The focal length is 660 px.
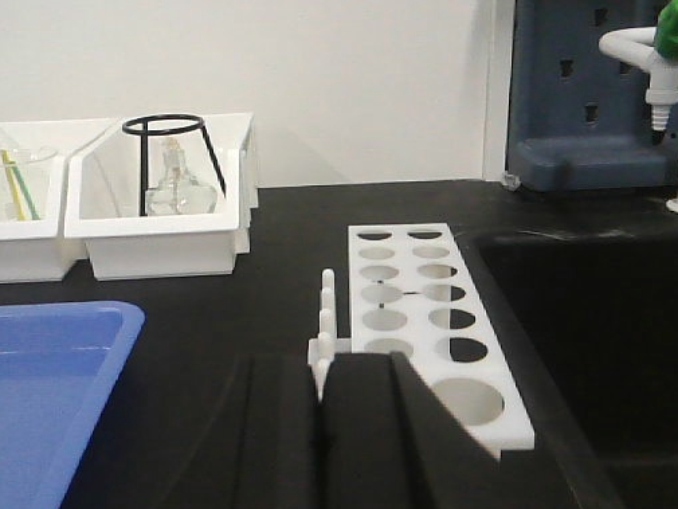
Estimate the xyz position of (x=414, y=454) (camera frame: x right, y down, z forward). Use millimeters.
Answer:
(10, 26, 88)

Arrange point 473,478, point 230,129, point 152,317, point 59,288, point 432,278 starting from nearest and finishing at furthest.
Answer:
point 473,478, point 432,278, point 152,317, point 59,288, point 230,129

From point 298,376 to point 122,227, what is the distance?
511mm

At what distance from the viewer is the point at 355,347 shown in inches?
13.38

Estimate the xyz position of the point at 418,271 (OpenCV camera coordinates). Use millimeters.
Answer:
(47, 11, 398)

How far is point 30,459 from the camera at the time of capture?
1.288 feet

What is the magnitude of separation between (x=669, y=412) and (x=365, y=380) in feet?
2.448

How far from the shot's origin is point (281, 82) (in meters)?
0.817

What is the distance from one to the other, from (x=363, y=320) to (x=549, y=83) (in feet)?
1.853

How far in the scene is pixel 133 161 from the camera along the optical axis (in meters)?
0.723

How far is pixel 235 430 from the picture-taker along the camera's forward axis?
0.094 m

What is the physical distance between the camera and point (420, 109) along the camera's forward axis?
83.4cm

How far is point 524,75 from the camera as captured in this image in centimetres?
79.4

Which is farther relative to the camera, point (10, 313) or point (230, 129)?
point (230, 129)

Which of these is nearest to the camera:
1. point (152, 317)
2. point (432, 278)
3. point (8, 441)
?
point (432, 278)

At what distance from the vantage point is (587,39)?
2.552 ft

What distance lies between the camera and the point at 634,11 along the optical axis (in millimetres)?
765

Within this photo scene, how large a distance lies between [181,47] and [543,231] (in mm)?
471

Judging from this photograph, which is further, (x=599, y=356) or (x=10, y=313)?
(x=599, y=356)

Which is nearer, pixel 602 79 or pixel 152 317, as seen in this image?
pixel 152 317

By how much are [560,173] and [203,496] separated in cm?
72.8

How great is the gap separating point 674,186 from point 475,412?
0.602 metres

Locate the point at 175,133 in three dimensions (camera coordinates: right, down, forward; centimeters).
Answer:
(-15.4, -11.4, 62.4)
